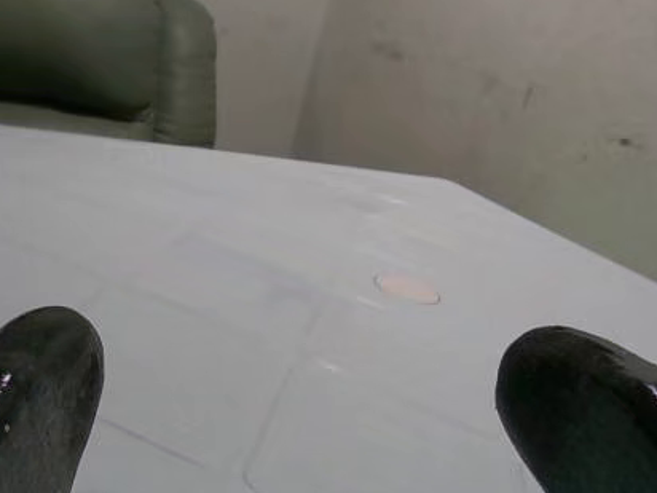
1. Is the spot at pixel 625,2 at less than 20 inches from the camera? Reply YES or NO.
NO.
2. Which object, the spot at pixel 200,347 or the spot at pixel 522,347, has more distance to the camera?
spot at pixel 200,347
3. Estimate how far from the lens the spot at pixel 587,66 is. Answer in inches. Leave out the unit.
43.3
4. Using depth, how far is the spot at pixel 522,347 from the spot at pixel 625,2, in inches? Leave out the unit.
43.5
